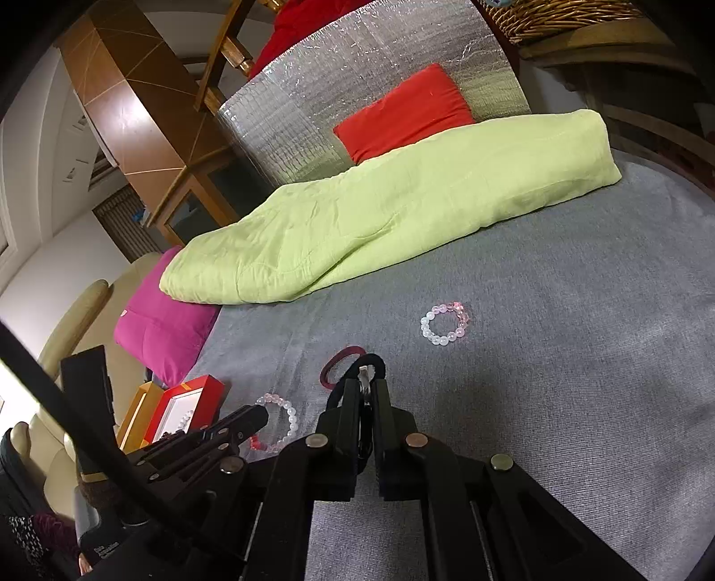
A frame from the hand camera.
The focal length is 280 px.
From where this photo was taken, how far away is the point at (x=395, y=389) in inches? Number only.
8.5
Which is closer to the camera if you compare the point at (x=173, y=365) and the point at (x=383, y=315)?
point at (x=383, y=315)
If I'm looking through this camera, how far away is the point at (x=318, y=511) in inches? Number only.
6.6
Tell me how far into the scene the point at (x=329, y=258) sits, measured from the camera. Report lengths in inches. Number only.
15.5
